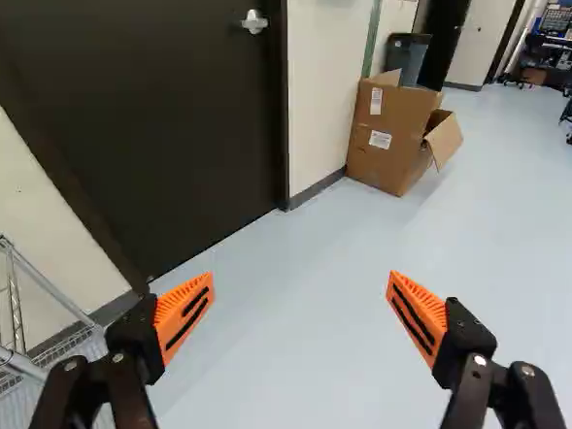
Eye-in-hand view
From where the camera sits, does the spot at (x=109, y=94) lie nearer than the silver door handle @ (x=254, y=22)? Yes
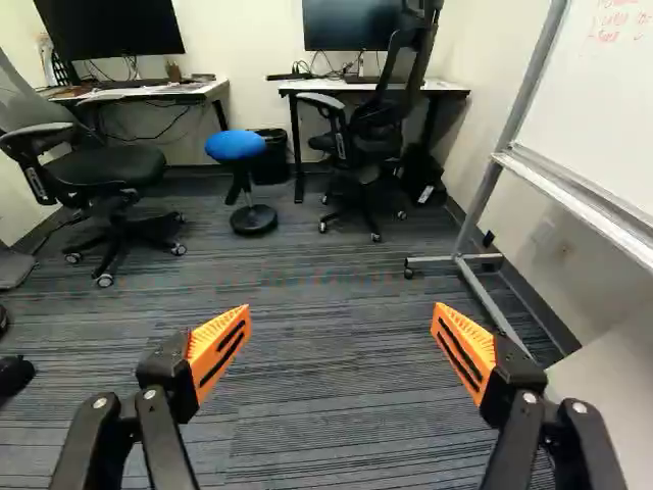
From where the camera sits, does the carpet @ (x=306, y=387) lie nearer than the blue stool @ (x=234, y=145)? Yes
